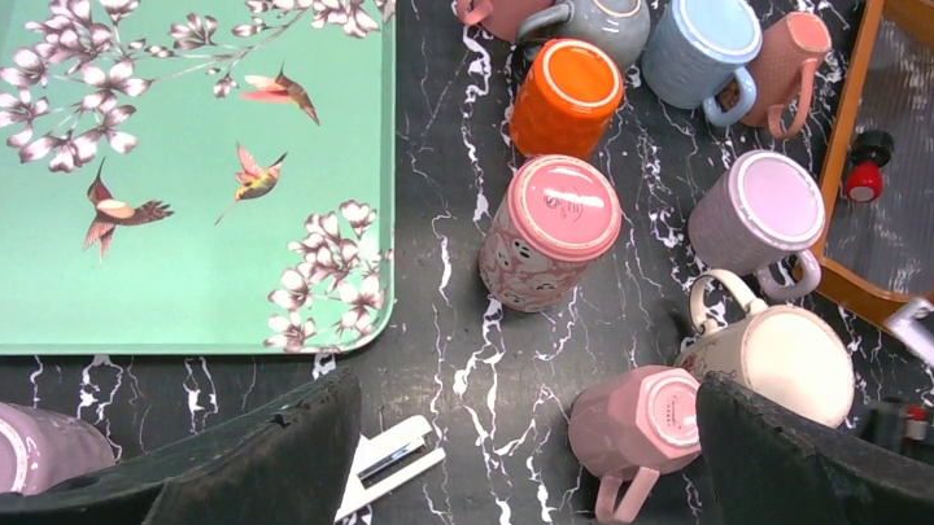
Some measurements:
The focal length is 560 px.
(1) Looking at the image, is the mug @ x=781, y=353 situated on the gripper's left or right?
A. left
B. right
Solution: B. right
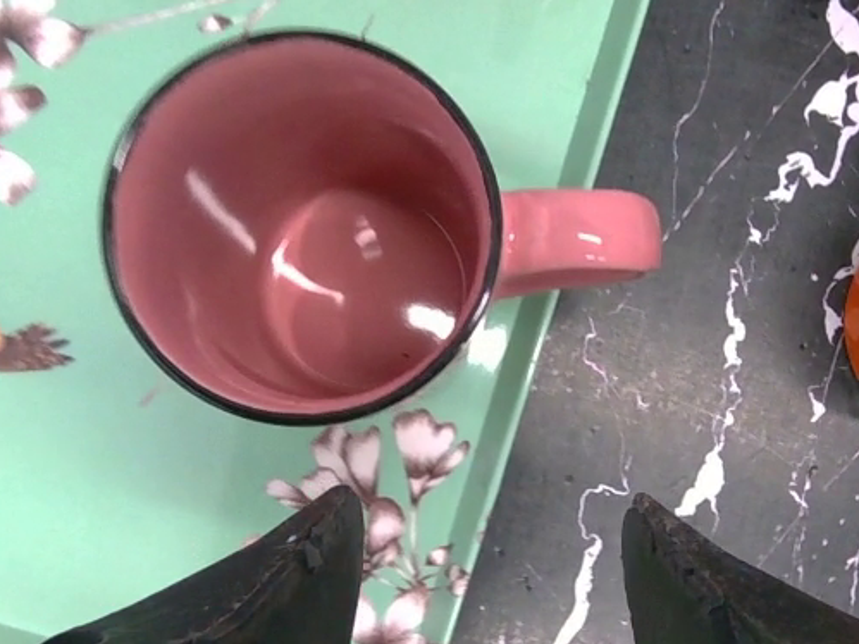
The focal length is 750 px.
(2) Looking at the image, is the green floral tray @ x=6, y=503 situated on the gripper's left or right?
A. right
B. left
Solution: B. left
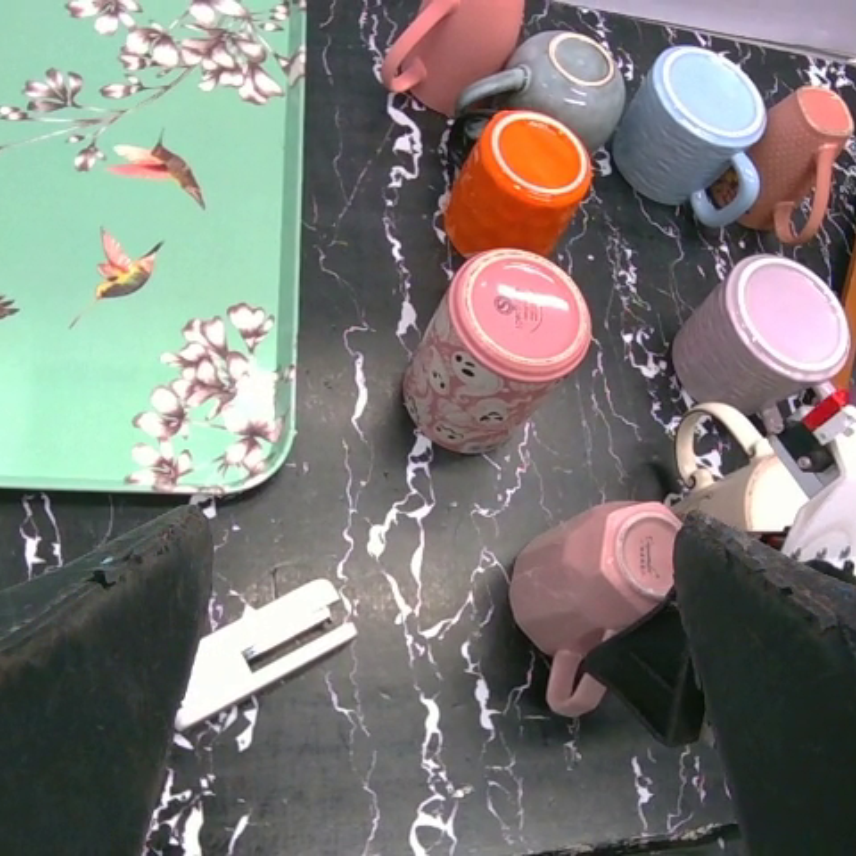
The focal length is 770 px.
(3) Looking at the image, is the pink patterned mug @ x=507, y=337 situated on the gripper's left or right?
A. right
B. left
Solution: A. right
